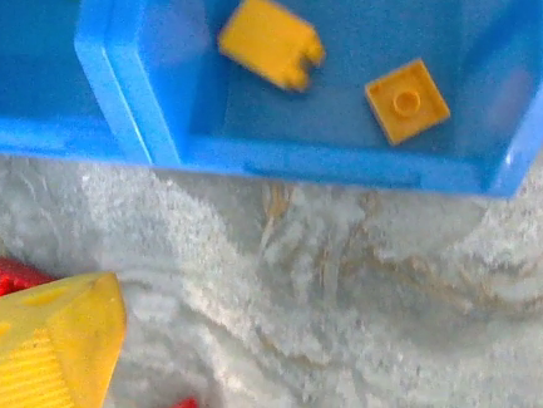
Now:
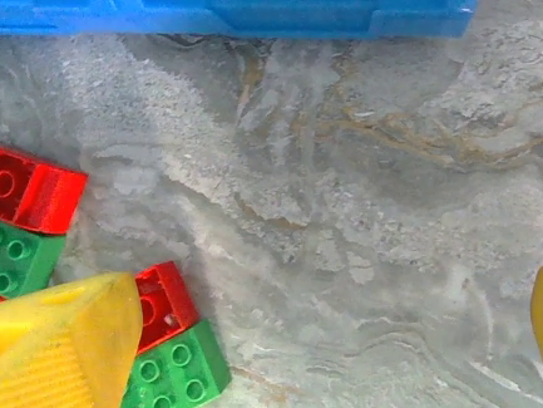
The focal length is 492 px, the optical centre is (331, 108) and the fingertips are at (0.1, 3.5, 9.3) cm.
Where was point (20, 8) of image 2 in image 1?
[51, 148]
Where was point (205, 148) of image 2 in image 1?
[227, 279]
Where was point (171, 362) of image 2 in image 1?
out of view
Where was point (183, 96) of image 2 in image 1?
[207, 222]
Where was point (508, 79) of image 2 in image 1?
[529, 228]
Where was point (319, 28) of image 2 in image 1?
[353, 183]
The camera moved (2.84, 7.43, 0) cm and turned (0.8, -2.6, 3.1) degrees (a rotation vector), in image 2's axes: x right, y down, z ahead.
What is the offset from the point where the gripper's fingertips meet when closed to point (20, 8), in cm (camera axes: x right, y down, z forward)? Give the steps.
Same point in image 1: (51, 148)
Lens distortion: small
Without the rotation = (51, 148) rotated by (-0.8, 2.6, -3.1) degrees = (82, 168)
Parallax in y = 168 - 8 = 160 px
Pixels from centre = 168 - 108 = 60 px
Depth = (focal length * move down - pixels from centre * move ahead) / parallax = (492 * 7.43 - 60 * 0) / 160 = (3655.56 - 0) / 160 = 3655.56 / 160 = 22.8 cm
Right of the camera ~ -14.6 cm
Down from the camera ~ -4.7 cm
Offset = (right, down, depth) - fingertips = (-14.6, -4.7, 22.8) - (0.1, 3.5, 9.3) = (-14.7, -8.2, 13.5) cm
Would closing now pinch that exact spot? no
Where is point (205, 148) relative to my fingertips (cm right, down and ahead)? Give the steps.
Same point in image 1: (227, 279)
Lens distortion: small
Without the rotation = (227, 279) rotated by (-0.8, 2.6, -3.1) degrees = (259, 290)
Parallax in y = 290 - 148 = 142 px
Pixels from centre = 290 - 108 = 182 px
Depth = (focal length * move down - pixels from centre * move ahead) / parallax = (492 * 7.43 - 182 * 0) / 142 = (3655.56 - 0) / 142 = 3655.56 / 142 = 25.7 cm
Right of the camera = (x - centre x) * depth / focal length = (205 - 331) * 25.7 / 492 = -6.6 cm
Down from the camera = (y - centre y) * depth / focal length = (148 - 108) * 25.7 / 492 = 2.1 cm
Offset = (right, down, depth) - fingertips = (-6.6, 2.1, 25.7) - (0.1, 3.5, 9.3) = (-6.7, -1.4, 16.4) cm
Would closing now pinch that exact spot? no
